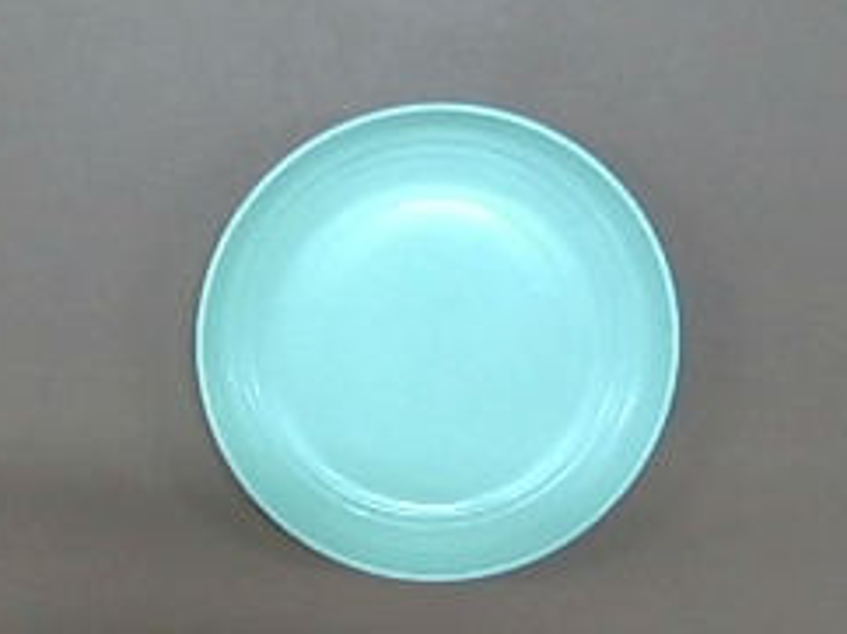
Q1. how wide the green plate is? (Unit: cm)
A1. around 19.7cm

